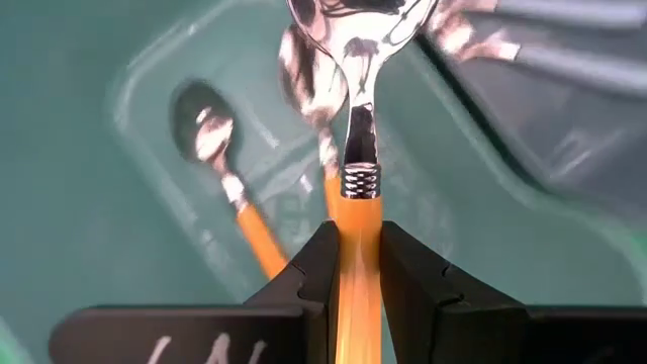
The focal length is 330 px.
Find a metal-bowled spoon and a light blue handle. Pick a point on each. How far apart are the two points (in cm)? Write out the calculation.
Metal-bowled spoon: at (200, 116), depth ≈ 21.4 cm
Light blue handle: at (614, 75), depth ≈ 19.9 cm
Difference in the image plane ≈ 26.0 cm
Depth difference = 21.4 - 19.9 = 1.5 cm
Distance = √(difference in the image plane² + depth difference²) = √(26.0² + 1.5²) = 26.0 cm
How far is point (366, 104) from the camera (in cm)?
8.8
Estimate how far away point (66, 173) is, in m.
0.161
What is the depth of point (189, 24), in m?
0.213
